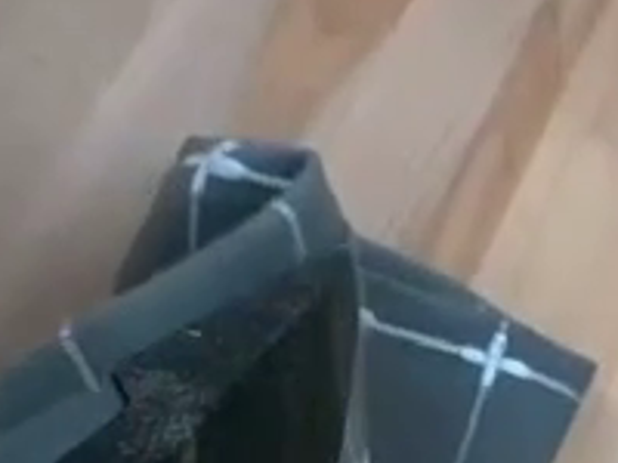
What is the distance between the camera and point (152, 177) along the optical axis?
21.4cm

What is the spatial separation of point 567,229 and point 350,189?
0.06m

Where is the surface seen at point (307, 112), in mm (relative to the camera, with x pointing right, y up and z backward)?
(0, 26, -222)

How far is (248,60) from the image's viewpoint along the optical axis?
0.22 m

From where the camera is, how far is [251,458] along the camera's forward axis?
0.269ft

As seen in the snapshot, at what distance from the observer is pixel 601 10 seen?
0.24 m

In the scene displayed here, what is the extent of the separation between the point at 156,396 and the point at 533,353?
5.85 inches

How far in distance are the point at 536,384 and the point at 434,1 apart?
0.09 metres

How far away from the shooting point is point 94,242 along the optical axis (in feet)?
0.69

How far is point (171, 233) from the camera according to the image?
17.6 cm

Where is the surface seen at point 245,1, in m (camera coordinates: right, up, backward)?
(-0.013, 0.050, -0.220)

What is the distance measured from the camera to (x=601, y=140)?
240 mm

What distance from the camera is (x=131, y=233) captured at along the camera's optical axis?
212 millimetres

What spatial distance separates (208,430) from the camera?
0.243ft

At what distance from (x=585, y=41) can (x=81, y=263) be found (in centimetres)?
12.7

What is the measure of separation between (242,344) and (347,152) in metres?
0.14

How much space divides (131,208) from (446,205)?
68mm

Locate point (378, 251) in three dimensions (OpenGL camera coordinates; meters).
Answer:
(0.016, -0.004, -0.221)
